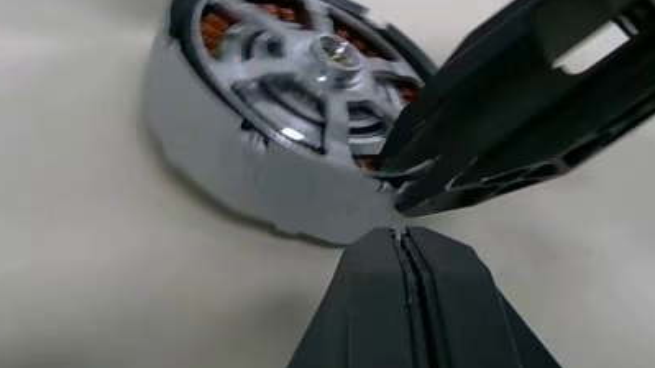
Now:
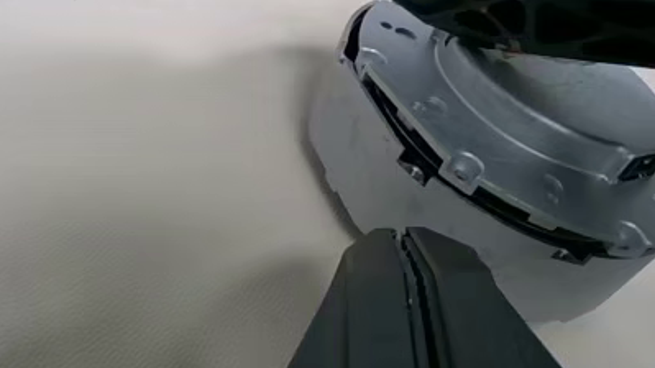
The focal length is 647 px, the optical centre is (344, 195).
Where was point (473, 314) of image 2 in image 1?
on the gripper
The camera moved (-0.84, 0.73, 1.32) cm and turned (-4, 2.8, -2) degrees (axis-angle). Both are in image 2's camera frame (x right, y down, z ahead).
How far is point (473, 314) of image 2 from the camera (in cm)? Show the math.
Match in image 1: it moves with the camera, so can't triangulate
Estimated depth: about 6.9 cm
